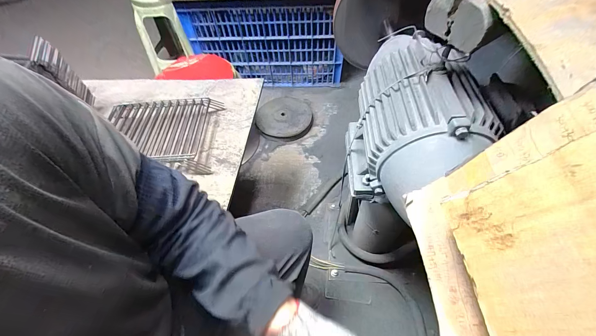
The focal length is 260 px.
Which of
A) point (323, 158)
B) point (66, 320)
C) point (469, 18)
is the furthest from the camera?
point (323, 158)

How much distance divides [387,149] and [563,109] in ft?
0.74

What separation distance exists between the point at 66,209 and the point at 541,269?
341 millimetres

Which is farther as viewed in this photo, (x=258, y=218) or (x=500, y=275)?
(x=258, y=218)

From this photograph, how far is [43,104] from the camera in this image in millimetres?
214

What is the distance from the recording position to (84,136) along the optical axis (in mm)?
241

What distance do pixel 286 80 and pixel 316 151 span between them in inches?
23.07

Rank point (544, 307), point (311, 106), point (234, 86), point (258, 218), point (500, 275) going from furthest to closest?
1. point (311, 106)
2. point (234, 86)
3. point (258, 218)
4. point (500, 275)
5. point (544, 307)

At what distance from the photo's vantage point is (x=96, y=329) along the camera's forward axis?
231mm

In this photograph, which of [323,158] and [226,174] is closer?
[226,174]

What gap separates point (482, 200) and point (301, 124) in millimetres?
1169

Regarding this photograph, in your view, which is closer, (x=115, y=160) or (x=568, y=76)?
(x=568, y=76)

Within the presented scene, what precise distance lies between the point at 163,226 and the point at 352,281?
726 mm

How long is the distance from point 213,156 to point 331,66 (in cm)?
111.0

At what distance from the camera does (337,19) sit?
0.93 meters

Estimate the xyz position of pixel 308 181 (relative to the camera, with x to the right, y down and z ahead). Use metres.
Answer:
(0.046, 0.058, 1.155)

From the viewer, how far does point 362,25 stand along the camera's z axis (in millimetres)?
933

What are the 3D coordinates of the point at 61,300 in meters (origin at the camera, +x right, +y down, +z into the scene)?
(-0.180, 0.100, 0.200)

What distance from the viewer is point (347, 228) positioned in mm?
958

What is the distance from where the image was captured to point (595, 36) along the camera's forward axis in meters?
0.24

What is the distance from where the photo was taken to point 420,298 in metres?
0.84

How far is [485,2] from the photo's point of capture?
29.9 centimetres

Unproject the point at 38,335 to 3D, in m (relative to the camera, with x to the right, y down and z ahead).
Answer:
(-0.183, 0.118, 0.186)
